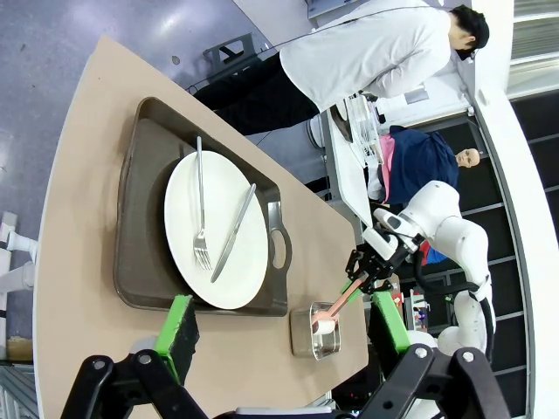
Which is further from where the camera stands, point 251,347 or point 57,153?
point 251,347

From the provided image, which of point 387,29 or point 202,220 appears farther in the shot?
point 387,29

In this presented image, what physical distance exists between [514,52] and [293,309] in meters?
4.684

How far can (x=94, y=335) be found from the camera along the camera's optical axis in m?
0.283

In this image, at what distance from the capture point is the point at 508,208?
3720 millimetres

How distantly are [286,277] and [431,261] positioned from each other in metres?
2.842

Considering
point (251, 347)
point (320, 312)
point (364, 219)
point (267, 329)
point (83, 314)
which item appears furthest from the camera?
point (364, 219)

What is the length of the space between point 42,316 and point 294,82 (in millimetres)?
1153

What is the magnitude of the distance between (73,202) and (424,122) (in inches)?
210.43

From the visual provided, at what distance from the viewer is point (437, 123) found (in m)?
4.662

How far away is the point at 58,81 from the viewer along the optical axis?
104.5 cm

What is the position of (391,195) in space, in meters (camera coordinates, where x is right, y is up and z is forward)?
(0.864, 0.141, 2.331)

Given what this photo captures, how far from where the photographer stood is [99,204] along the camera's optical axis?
1.080ft

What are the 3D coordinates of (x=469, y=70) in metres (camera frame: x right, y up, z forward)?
(2.774, 2.100, 3.707)

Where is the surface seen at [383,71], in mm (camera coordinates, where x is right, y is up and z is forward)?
(403, 555, 1100)

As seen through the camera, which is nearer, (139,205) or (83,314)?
(83,314)

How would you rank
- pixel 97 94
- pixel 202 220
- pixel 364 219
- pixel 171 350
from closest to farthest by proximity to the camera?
1. pixel 171 350
2. pixel 97 94
3. pixel 202 220
4. pixel 364 219

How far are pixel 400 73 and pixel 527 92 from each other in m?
4.297

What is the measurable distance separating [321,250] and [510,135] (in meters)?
4.485

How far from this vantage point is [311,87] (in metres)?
1.169

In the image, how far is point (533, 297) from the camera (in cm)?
315.2

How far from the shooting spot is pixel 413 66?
3.411ft

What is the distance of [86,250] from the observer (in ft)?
0.988
